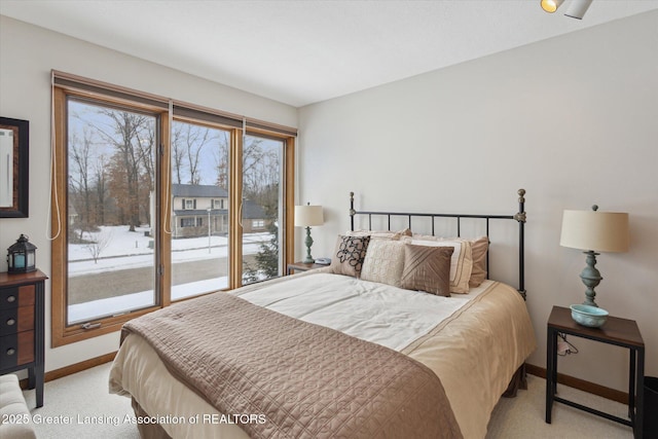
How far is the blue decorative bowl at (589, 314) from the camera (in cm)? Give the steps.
Edge pixels: (569, 308), (608, 315)
Physical size ≈ 24.4 cm
Size in the image = √((608 - 569)² + (315 - 308)²) = 40 px
Focal length ≈ 320 px
Distance from the camera = focal length · physical size / size in the image = 320 · 24.4 / 40 = 195.2 cm
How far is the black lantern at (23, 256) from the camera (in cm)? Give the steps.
Edge pixels: (21, 233), (21, 273)
Physical size ≈ 27.6 cm
Size in the image = 273 - 233 = 40 px
Distance from the camera = focal length · physical size / size in the image = 320 · 27.6 / 40 = 220.8 cm
